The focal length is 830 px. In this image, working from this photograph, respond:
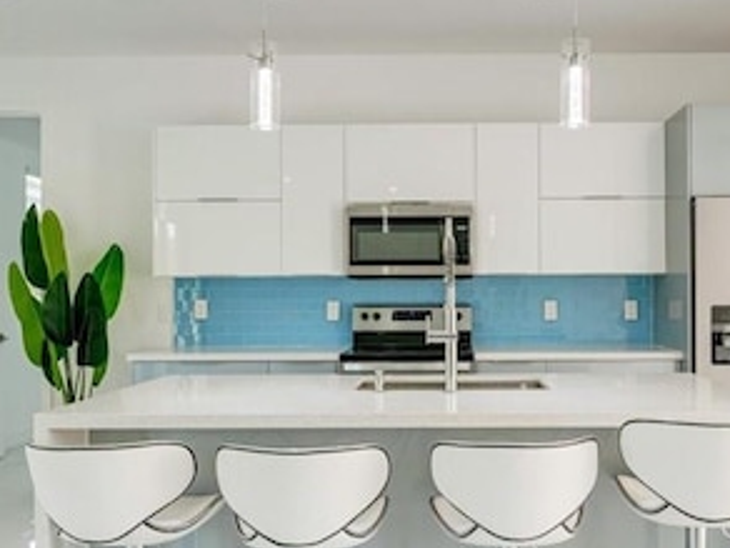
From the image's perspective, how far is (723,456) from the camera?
6.52 ft

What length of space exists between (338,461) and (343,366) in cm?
256

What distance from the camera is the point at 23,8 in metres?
4.56

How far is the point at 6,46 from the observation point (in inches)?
209

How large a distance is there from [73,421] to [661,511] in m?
1.60

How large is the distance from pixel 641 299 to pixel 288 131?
2379mm

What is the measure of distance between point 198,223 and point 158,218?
23 cm

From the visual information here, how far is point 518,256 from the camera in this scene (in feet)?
15.6

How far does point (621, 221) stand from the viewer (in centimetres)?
471

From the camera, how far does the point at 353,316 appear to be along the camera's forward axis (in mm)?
5166

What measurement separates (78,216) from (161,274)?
0.87 meters

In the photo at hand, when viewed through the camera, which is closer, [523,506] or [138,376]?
[523,506]

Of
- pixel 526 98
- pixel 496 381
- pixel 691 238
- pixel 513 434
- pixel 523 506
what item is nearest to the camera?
pixel 523 506

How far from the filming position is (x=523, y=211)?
4765mm

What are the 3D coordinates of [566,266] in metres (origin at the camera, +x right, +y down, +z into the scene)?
(1.19, -0.04, 4.75)

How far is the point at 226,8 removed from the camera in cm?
447

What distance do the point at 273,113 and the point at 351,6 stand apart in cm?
204

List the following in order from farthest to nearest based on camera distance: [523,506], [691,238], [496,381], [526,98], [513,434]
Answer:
[526,98] > [691,238] > [496,381] > [513,434] > [523,506]

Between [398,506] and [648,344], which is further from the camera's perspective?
[648,344]

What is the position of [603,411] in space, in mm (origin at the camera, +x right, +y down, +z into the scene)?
(668, 384, 2234)

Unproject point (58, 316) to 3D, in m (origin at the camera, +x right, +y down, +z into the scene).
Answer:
(-1.75, 0.25, 5.03)

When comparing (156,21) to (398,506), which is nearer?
(398,506)

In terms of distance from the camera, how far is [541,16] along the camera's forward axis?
4.38 metres
